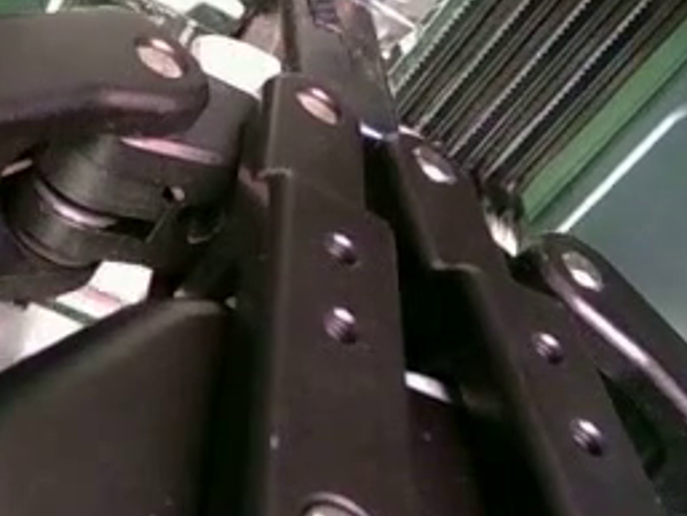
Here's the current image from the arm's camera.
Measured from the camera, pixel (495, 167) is 23.8 cm away.
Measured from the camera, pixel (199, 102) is 11.8 cm away.
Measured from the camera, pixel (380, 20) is 21.5 cm away.
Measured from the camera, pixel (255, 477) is 7.0 cm away.
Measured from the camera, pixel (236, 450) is 7.4 cm away.
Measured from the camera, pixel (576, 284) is 12.5 cm away.
